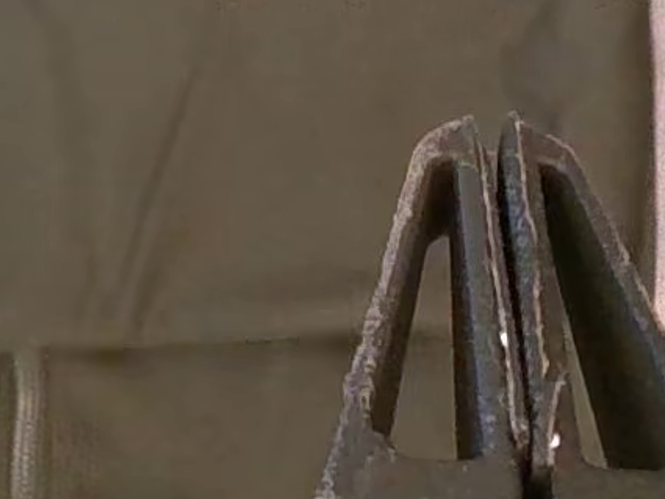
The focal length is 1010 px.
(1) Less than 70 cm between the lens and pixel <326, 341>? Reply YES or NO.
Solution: YES
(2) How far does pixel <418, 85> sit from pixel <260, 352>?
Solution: Between pixel <260, 352> and pixel <418, 85>, the distance is 13.6 cm.
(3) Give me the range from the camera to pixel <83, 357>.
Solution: In this image, the depth of pixel <83, 357> is roughly 47.8 cm.
